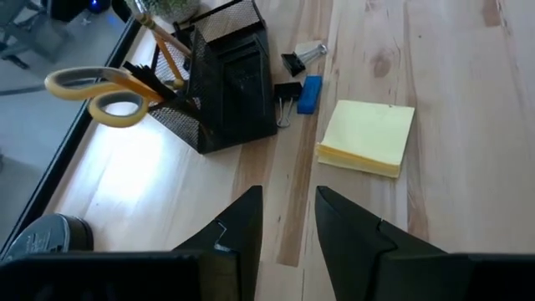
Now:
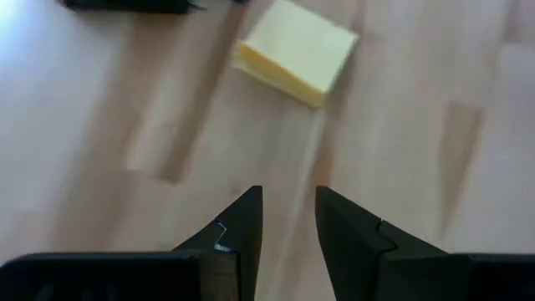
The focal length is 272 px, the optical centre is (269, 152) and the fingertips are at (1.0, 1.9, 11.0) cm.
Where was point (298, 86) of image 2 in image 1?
[373, 164]
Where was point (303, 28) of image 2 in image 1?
[364, 117]
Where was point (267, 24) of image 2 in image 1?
[333, 123]
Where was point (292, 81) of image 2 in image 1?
[366, 162]
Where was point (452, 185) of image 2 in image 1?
out of view
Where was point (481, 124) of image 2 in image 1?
out of view
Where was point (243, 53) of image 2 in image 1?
[320, 151]
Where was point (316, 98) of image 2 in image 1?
[391, 170]
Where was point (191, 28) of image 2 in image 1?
[281, 143]
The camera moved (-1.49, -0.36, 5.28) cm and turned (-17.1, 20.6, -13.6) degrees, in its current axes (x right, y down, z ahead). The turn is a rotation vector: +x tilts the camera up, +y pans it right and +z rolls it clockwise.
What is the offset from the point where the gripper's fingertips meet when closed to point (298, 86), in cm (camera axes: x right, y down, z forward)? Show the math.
Match in image 1: (373, 164)
Lens distortion: small
With the camera's turn undone = (373, 164) rotated by (17.1, -20.6, 13.6) degrees = (276, 95)
Shift in x = 276 - 298 = -22 px
Pixels from centre = 276 - 269 = 7 px
Depth = (focal length * move right - pixels from centre * move ahead) / shift = (272 * (-1.49) - 7 * 5.28) / (-22) = (-405.28 - 36.96) / (-22) = -442.24 / (-22) = 20.1 cm
Right of the camera = (x - centre x) * depth / focal length = (298 - 269) * 20.1 / 272 = 2.1 cm
Down from the camera = (y - centre y) * depth / focal length = (86 - 152) * 20.1 / 272 = -4.9 cm
Offset = (right, down, depth) - fingertips = (2.1, -4.9, 20.1) - (1.0, 1.9, 11.0) = (1.1, -6.8, 9.1) cm
Is that point where the fingertips would close? no
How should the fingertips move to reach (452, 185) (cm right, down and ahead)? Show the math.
Match in image 1: out of view, so can't triangulate
Depth: about 20.8 cm
Right of the camera: about 14.2 cm
Down from the camera: about 2.5 cm
Offset = (right, down, depth) - fingertips = (14.2, 2.5, 20.8) - (1.0, 1.9, 11.0) = (13.2, 0.6, 9.8) cm
Is that point where the fingertips would close? no
